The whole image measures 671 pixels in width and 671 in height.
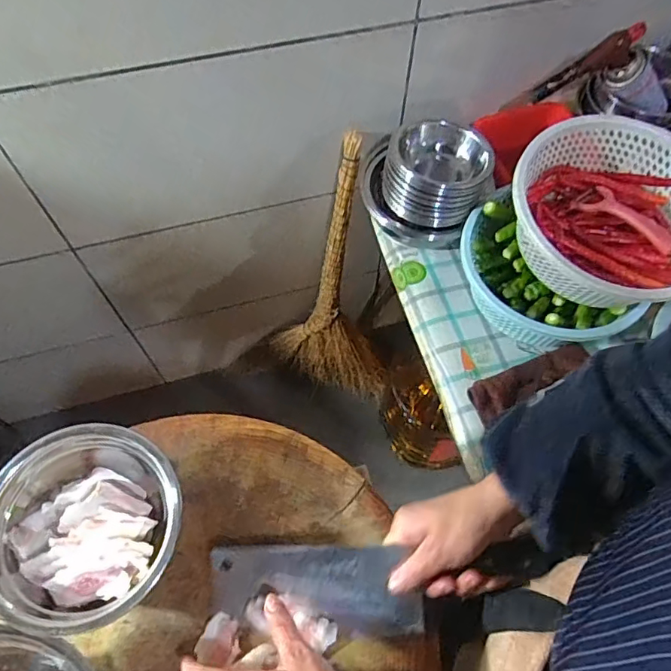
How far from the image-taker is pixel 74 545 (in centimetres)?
41.8

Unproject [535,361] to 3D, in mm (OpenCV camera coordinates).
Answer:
(291, 39, 761)

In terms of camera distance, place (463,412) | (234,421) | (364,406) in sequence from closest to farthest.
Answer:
(234,421) < (463,412) < (364,406)

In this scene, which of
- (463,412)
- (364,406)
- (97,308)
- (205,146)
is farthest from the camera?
(364,406)

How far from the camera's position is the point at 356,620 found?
0.429 metres

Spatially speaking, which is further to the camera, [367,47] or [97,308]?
[97,308]

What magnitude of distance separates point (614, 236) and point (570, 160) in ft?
0.434

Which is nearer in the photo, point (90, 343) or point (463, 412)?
point (463, 412)

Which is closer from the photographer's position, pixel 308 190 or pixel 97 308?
pixel 308 190

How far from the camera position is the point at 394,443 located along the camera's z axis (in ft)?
4.213

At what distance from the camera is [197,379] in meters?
1.410

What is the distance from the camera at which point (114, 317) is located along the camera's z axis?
1129 mm

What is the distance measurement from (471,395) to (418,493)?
22.15 inches

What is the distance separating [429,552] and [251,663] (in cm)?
16.7

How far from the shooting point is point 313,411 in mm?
1416

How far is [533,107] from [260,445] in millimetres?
773

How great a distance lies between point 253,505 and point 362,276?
83.8cm

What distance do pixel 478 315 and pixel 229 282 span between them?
56.8cm

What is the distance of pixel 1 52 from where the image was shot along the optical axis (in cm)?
66.0

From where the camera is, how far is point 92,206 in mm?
856

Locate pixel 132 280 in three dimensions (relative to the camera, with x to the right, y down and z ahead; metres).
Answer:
(-0.401, -0.106, 1.039)

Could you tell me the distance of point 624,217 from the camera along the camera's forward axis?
2.354 feet

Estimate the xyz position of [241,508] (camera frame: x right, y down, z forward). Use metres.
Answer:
(-0.086, 0.159, 0.475)
